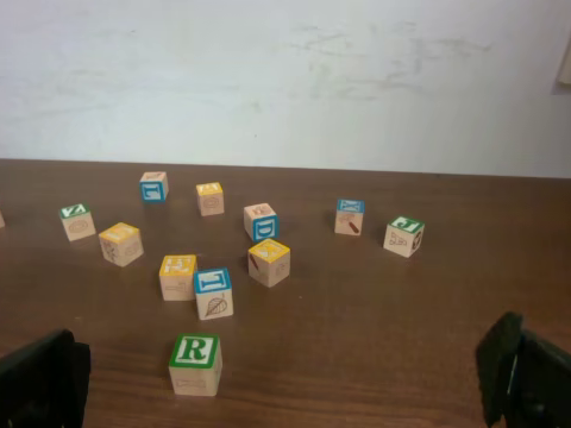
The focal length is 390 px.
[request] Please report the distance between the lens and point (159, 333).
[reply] 32.0 cm
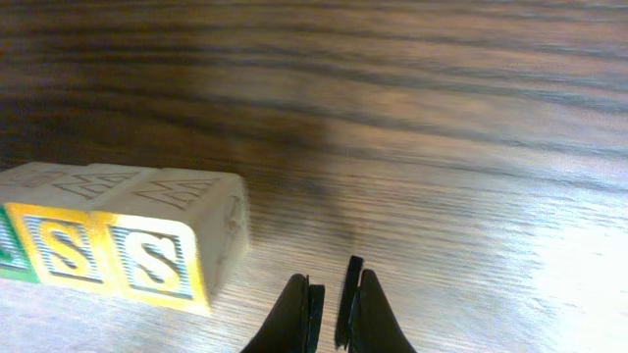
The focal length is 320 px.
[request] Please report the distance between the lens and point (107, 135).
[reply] 11.1 cm
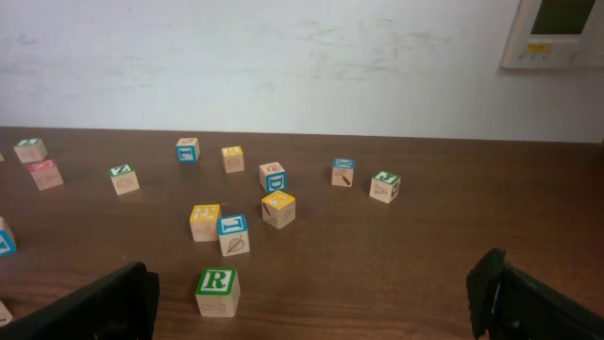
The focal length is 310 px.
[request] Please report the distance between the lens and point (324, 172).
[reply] 49.7 cm
